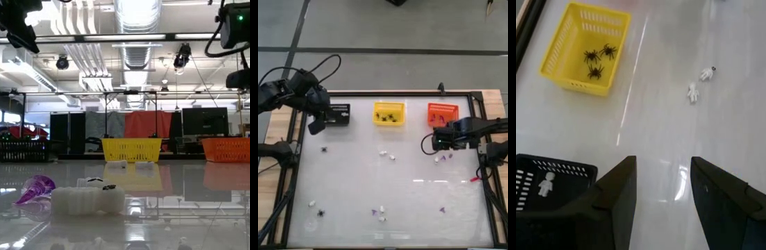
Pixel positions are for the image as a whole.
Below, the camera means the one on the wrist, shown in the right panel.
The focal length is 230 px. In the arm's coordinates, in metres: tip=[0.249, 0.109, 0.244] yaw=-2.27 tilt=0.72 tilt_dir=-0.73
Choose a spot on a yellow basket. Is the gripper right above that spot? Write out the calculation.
Yellow basket: at (585, 46)
Spot straight below the gripper: (646, 198)
Error right in the image: about -0.114 m
Error up in the image: about 0.267 m
Image right, in the arm's axes = (cos(yaw), sin(yaw)) = (cos(-2.27), sin(-2.27)) = (-0.644, -0.765)
Image up, in the arm's axes = (-sin(yaw), cos(yaw)) = (0.765, -0.644)
Move = error right * image right + error up * image up = -0.114 * (-0.644, -0.765) + 0.267 * (0.765, -0.644) = (0.278, -0.085) m
New position = tip + move = (0.249, 0.109) + (0.278, -0.085) = (0.527, 0.024) m
Distance to move = sqrt(0.278^2 + (-0.085)^2) = 0.291 m
Lined up (within 0.02 m)? 0.291 >= 0.02, so no
